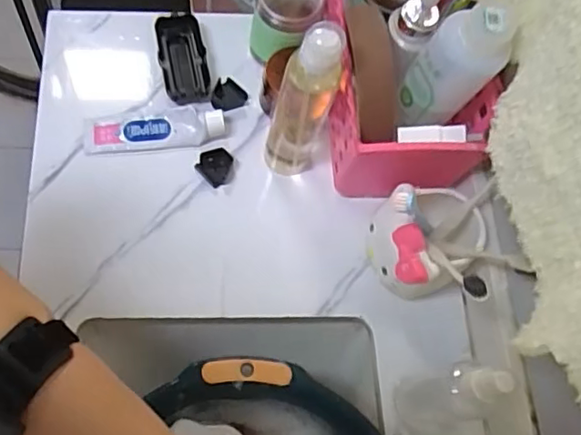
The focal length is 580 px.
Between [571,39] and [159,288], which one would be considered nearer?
[571,39]

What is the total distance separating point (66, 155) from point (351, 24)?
325 millimetres

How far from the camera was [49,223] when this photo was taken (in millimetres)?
577

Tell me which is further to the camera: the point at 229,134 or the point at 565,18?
the point at 229,134

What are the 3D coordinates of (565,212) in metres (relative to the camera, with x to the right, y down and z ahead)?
(0.188, -0.002, 0.438)

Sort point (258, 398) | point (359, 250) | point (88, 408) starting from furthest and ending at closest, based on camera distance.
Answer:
point (359, 250)
point (258, 398)
point (88, 408)

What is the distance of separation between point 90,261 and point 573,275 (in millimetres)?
421

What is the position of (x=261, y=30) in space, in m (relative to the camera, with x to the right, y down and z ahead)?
(-0.035, -0.210, 0.663)

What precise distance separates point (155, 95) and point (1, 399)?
438mm

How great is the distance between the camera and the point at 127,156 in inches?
24.70

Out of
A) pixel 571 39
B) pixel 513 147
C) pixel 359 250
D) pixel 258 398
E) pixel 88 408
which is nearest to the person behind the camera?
pixel 88 408

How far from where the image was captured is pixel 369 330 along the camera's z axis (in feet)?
2.008

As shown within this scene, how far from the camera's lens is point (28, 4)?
132.5cm

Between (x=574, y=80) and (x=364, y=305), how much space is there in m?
0.290

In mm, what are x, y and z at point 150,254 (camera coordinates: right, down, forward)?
(-146, 39, 586)

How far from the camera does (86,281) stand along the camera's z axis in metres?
0.565

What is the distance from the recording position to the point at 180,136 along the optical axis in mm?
638

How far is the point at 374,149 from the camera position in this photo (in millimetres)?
522

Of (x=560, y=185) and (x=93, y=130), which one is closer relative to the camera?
(x=560, y=185)

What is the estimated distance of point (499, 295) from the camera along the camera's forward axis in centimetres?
57.3

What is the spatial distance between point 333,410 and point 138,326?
0.697ft

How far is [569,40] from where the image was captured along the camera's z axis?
41.5cm

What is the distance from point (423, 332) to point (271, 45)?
1.152 ft
